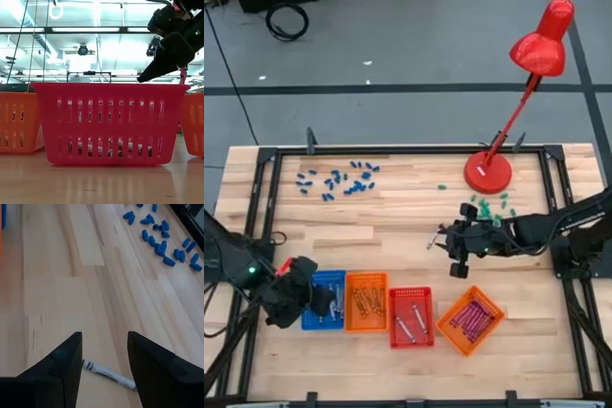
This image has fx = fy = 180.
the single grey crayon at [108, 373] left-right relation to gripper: right
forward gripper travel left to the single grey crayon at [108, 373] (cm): 8.0
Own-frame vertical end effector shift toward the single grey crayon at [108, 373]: down
